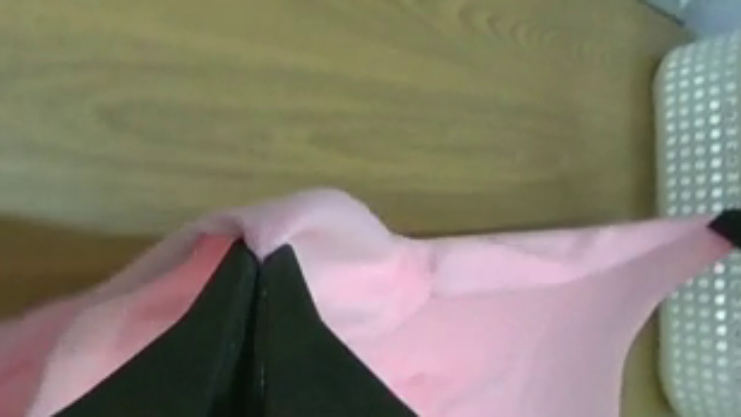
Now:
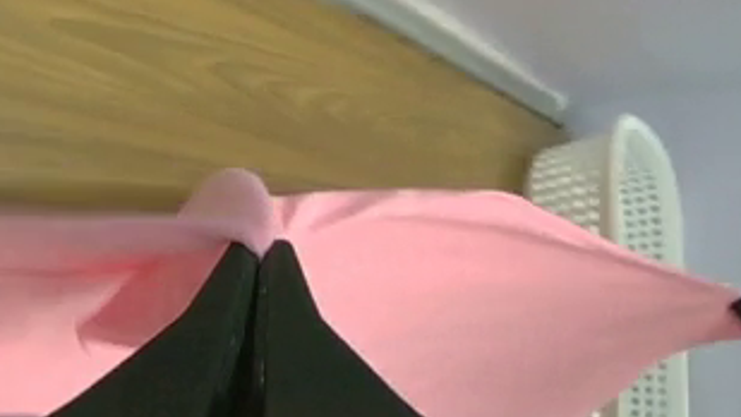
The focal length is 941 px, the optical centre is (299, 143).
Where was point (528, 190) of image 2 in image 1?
[660, 92]
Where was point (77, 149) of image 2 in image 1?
[254, 77]
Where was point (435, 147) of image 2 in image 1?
[570, 52]
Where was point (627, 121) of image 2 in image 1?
out of view
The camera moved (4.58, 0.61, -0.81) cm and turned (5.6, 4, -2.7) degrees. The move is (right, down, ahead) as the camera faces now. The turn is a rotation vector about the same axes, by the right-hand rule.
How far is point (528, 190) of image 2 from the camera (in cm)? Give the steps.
Match in image 1: (660, 92)
Lens distortion: small
With the camera's turn undone = (660, 92) rotated by (-5.6, -4, 2.7) degrees = (586, 199)
Shift in x = 586 - 528 = 58 px
Pixels from centre = 586 - 299 = 287 px
Depth = (focal length * move right - pixels from centre * move ahead) / shift = (941 * 4.58 - 287 * (-0.81)) / 58 = (4309.78 - (-232.47)) / 58 = 4542.25 / 58 = 78.3 cm
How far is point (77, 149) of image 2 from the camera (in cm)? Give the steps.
Match in image 1: (254, 77)
Lens distortion: small
With the camera's turn undone = (254, 77) rotated by (-5.6, -4, 2.7) degrees = (189, 165)
Shift in x = 189 - 77 = 112 px
Pixels from centre = 189 - 299 = -110 px
Depth = (focal length * move right - pixels from centre * move ahead) / shift = (941 * 4.58 - (-110) * (-0.81)) / 112 = (4309.78 - 89.1) / 112 = 4220.68 / 112 = 37.7 cm
